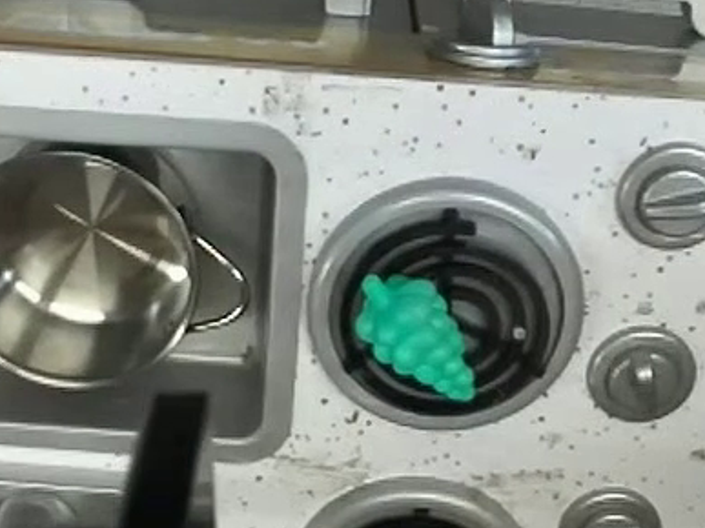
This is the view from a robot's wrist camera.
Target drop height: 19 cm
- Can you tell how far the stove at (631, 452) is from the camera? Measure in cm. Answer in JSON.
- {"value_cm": 67.3}
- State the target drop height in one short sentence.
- The target drop height is 19 cm.
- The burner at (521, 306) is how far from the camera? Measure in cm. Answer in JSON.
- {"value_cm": 63.2}
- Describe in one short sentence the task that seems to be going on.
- A robot seems to be moving a toy bunch of grapes or a pot around a toy kitchen.
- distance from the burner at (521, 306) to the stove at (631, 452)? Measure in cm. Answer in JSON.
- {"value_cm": 10.5}
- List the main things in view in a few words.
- Metal pot, sink, green toy grapes, burners, knobs, faucet base
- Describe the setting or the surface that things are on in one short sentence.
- It is a toy kitchen with a white, speckled countertop.
